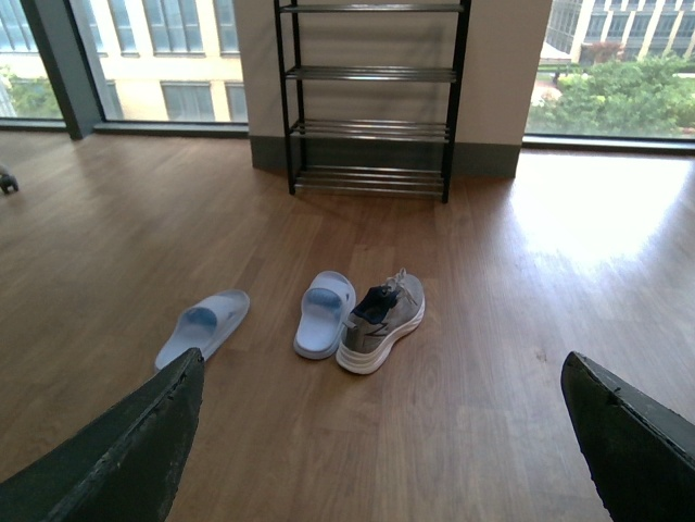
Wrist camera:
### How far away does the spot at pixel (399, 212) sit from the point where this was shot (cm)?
131.5cm

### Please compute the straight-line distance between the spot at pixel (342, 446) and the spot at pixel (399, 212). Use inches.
32.0in

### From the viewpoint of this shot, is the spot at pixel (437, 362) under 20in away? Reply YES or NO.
NO

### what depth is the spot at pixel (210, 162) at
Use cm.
168.6cm

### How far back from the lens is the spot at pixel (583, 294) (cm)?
95.3cm

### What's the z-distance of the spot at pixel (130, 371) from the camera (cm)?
77.5cm

